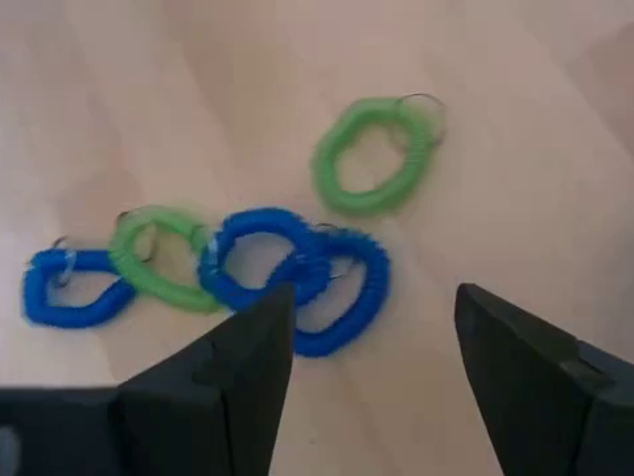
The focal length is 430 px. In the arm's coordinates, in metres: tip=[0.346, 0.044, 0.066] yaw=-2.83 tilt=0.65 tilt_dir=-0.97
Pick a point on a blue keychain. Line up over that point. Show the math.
Blue keychain: pixel (56, 262)
Going straight down, the gripper lands at: (400, 327)
Offset right in the picture ≈ -0.155 m
Offset up in the picture ≈ 0.030 m
Picture right, in the arm's axes = (cos(yaw), sin(yaw)) = (cos(-2.83), sin(-2.83)) = (-0.952, -0.307)
Picture up, in the arm's axes = (-sin(yaw), cos(yaw)) = (0.307, -0.952)
Move = offset right * picture right + offset up * picture up = -0.155 * (-0.952, -0.307) + 0.030 * (0.307, -0.952) = (0.157, 0.019) m
Target = tip + move = (0.346, 0.044) + (0.157, 0.019) = (0.503, 0.063) m
Length of the move = sqrt(0.157^2 + 0.019^2) = 0.158 m
Lined up before the move (within 0.02 m)? 0.158 >= 0.02, so no
